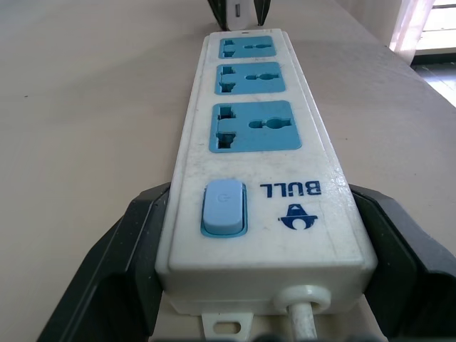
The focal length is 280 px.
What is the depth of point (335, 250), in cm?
6.9
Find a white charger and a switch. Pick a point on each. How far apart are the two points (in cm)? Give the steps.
White charger: at (265, 236), depth ≈ 7.4 cm
Switch: at (224, 208), depth ≈ 7.7 cm
Offset in the image plane ≈ 1.3 cm
Depth offset = 7.7 − 7.4 = 0.3 cm
Total distance = √(offset in the image plane² + depth offset²) = √(1.3² + 0.3²) = 1.3 cm
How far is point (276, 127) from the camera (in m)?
0.12
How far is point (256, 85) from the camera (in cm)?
13.4
